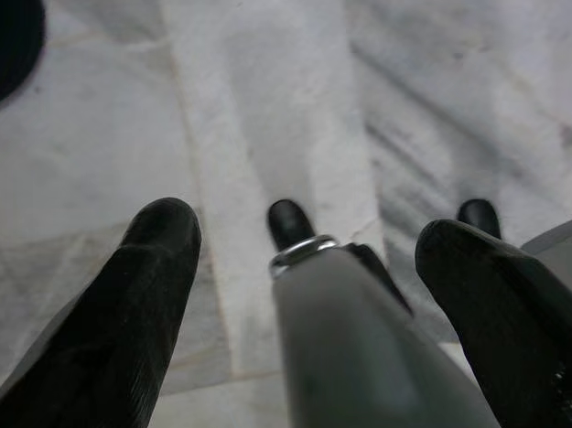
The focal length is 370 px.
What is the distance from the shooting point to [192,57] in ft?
2.00

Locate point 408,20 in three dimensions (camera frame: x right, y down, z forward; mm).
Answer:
(202, -319, 603)

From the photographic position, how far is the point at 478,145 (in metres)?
0.62

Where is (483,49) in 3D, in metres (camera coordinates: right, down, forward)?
(0.328, -0.273, 0.604)

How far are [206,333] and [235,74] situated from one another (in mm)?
441

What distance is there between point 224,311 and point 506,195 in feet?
1.71

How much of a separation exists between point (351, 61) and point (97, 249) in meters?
0.53

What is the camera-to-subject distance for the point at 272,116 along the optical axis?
2.015ft

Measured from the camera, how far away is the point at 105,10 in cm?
60.6

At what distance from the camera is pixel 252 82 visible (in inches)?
24.03

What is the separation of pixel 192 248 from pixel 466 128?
2.070ft

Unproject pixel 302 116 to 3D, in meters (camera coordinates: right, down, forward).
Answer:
(0.027, -0.161, 0.614)

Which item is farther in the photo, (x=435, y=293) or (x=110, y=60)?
(x=110, y=60)

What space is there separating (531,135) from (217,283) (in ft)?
1.93

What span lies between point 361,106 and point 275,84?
14.6 centimetres

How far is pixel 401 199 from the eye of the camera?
62.4 centimetres

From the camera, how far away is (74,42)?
24.04 inches

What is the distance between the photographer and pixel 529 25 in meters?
0.60

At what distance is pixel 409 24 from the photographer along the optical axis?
604mm

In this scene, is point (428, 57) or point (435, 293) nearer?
point (435, 293)
